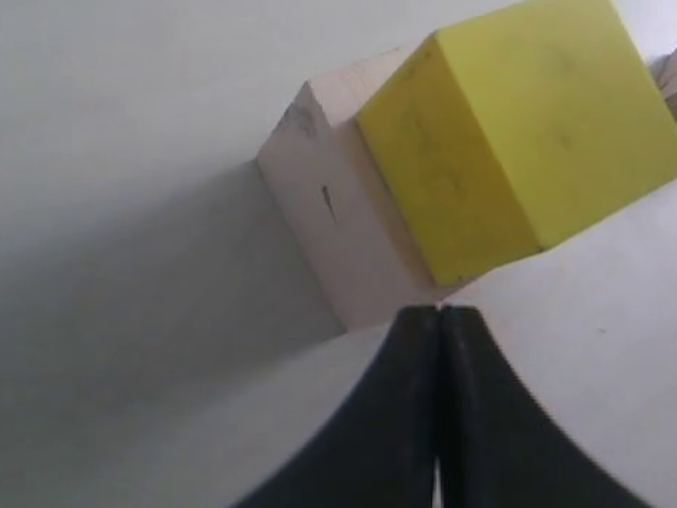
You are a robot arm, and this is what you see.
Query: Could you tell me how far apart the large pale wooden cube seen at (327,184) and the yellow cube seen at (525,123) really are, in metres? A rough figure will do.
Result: Estimated: 0.09 metres.
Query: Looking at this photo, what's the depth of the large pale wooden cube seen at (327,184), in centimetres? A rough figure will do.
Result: Roughly 24 centimetres from the viewpoint.
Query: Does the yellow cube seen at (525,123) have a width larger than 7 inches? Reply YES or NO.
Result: NO
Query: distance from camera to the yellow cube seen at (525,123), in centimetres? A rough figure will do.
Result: 17 centimetres or so.
